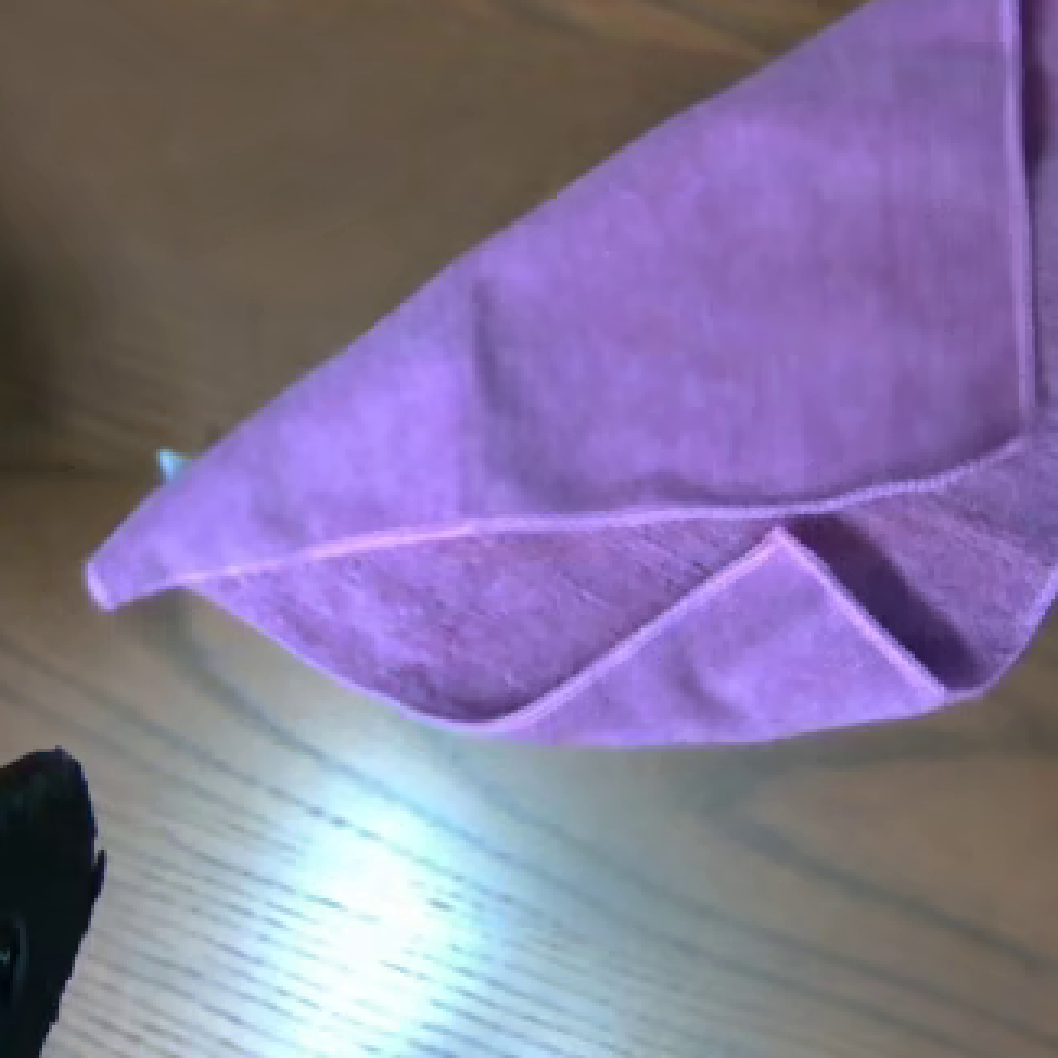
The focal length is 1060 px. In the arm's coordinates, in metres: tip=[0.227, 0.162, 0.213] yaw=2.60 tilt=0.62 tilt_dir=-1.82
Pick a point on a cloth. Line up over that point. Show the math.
Cloth: at (668, 502)
Going straight down, the gripper lands at: (747, 712)
Error right in the picture ≈ -0.024 m
Error up in the picture ≈ 0.061 m
Picture right, in the arm's axes = (cos(yaw), sin(yaw)) = (cos(2.60), sin(2.60)) = (-0.857, 0.516)
Picture up, in the arm's axes = (-sin(yaw), cos(yaw)) = (-0.516, -0.857)
Move = error right × picture right + error up × picture up = -0.024 × (-0.857, 0.516) + 0.061 × (-0.516, -0.857) = (-0.011, -0.065) m
Goal = tip + move = (0.227, 0.162) + (-0.011, -0.065) = (0.216, 0.097) m
Distance to move = √((-0.011)² + (-0.065)²) = 0.066 m
Already lined up (within 0.02 m)? 0.066 ≥ 0.02, so no
